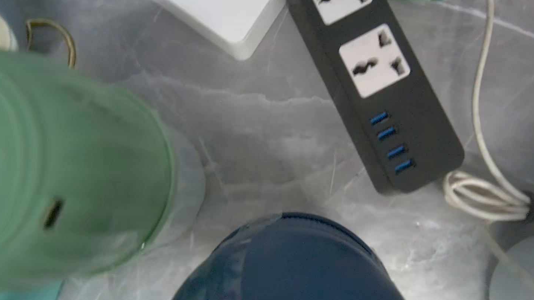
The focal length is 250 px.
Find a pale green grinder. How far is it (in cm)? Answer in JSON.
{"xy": [45, 165], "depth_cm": 7.7}
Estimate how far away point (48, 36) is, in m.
0.20
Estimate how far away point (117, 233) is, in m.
0.10
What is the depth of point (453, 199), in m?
0.17
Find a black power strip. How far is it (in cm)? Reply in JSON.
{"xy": [373, 73], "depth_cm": 15.4}
